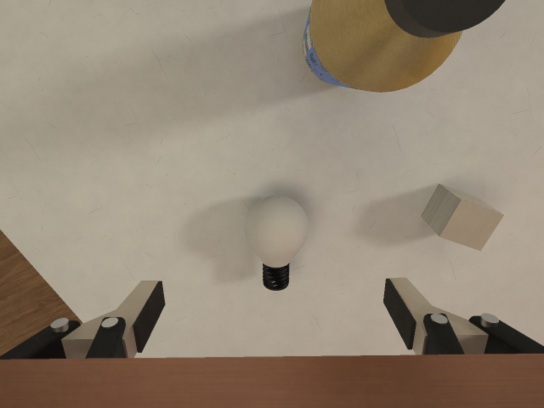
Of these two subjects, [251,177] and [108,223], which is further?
[108,223]

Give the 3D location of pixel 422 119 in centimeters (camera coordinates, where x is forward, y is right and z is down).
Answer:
(29.0, 13.1, -7.4)

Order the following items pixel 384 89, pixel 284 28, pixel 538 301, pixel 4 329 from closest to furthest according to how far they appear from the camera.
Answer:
pixel 384 89 → pixel 284 28 → pixel 538 301 → pixel 4 329

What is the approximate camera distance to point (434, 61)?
0.133 metres

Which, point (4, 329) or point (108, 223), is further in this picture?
point (4, 329)

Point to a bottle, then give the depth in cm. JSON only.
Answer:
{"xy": [382, 45], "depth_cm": 11.7}

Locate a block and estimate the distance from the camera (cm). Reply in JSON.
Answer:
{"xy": [461, 217], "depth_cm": 27.3}

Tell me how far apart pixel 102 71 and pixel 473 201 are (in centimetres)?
33.7

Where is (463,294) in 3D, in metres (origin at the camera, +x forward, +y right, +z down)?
(0.350, 0.201, 0.095)

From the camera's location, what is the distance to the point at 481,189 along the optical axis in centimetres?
30.9

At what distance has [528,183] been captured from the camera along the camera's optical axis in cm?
30.4

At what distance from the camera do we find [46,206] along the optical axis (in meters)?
0.342

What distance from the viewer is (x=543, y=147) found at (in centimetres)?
29.2

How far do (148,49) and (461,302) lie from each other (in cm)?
39.2

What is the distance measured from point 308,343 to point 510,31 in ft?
1.159

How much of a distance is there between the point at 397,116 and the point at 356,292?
0.185m

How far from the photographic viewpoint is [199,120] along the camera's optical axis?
30.1 centimetres

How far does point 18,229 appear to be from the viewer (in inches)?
13.89

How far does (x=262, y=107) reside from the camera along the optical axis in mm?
294
